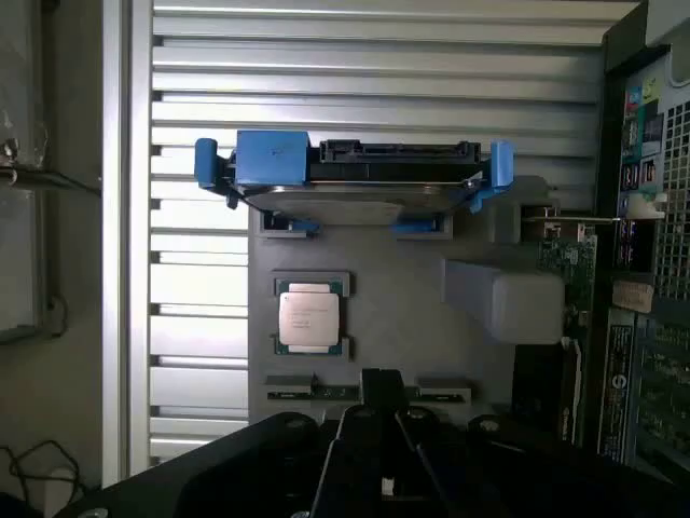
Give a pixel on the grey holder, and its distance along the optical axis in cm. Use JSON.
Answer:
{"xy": [399, 324], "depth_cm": 31.0}

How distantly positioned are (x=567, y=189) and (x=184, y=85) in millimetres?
293

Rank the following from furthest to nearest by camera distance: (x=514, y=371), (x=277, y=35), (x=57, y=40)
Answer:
(x=57, y=40)
(x=277, y=35)
(x=514, y=371)

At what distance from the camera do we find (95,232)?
1147mm

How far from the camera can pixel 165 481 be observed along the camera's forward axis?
8.0 cm

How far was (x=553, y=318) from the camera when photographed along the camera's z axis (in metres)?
0.171

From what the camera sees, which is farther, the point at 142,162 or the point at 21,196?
the point at 21,196

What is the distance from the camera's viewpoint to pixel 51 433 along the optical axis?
46.61 inches

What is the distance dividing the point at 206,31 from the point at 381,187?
235 millimetres

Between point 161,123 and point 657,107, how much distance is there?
1.100 ft

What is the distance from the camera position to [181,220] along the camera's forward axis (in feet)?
1.045

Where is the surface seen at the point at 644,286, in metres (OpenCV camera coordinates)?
(0.187, 0.014, 0.262)

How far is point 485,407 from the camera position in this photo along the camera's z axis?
310mm

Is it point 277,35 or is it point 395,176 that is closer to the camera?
point 395,176

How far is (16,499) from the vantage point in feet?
3.937

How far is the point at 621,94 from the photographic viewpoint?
0.287 metres

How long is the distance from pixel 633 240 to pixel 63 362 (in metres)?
1.349

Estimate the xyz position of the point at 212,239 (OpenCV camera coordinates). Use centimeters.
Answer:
(-9.8, -1.9, 31.8)
